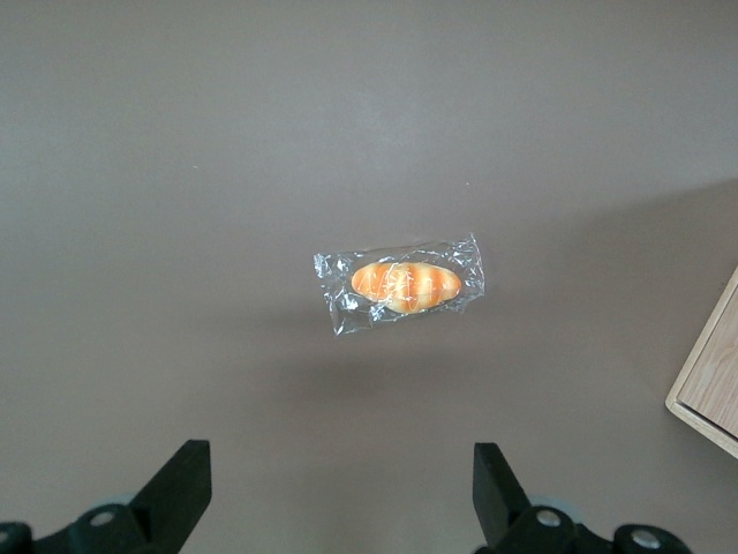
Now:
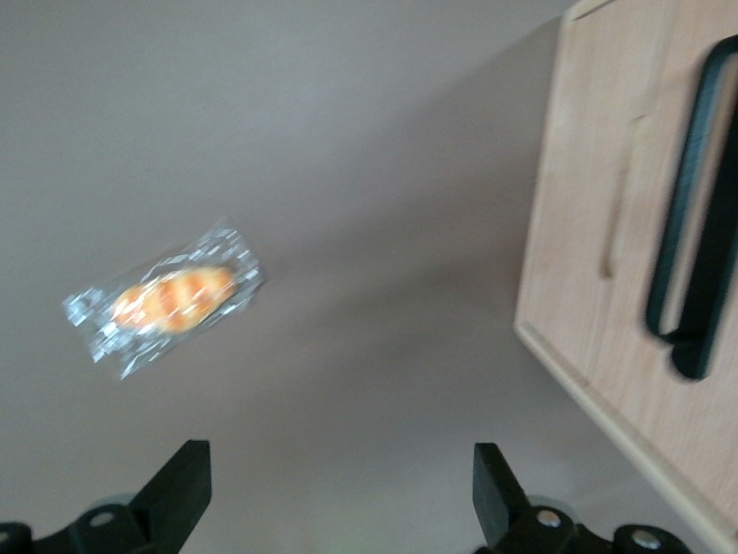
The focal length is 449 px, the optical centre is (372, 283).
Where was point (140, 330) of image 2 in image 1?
[375, 300]
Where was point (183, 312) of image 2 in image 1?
[417, 298]
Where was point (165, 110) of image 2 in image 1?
[462, 135]
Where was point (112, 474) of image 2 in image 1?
[280, 420]
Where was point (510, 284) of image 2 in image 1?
[672, 366]
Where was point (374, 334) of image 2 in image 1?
[547, 370]
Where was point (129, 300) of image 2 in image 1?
[374, 273]
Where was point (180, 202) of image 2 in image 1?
[441, 209]
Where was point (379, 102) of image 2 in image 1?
[624, 184]
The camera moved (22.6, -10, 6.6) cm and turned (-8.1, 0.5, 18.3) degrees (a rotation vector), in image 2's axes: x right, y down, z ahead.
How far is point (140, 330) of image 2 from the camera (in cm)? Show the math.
Match in image 1: (375, 300)
Lens distortion: small
With the camera's turn undone = (375, 300) rotated by (8.1, -0.5, -18.3) degrees = (366, 236)
Parallax in x = 366 - 140 = 226 px
Pixels from centre = 366 - 372 = -6 px
Depth = (focal length · move right - pixels from centre · move ahead) / parallax = (449 · 22.6 - (-6) · 6.6) / 226 = (10147.4 - (-39.6)) / 226 = 10187 / 226 = 45.1 cm
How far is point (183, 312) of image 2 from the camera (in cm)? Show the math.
Match in image 1: (417, 298)
Lens distortion: small
With the camera's turn undone = (417, 298) rotated by (8.1, -0.5, -18.3) degrees = (406, 221)
Parallax in x = 406 - 183 = 223 px
Pixels from centre = 406 - 372 = 34 px
Depth = (focal length · move right - pixels from centre · move ahead) / parallax = (449 · 22.6 - 34 · 6.6) / 223 = (10147.4 - 224.4) / 223 = 9923 / 223 = 44.5 cm
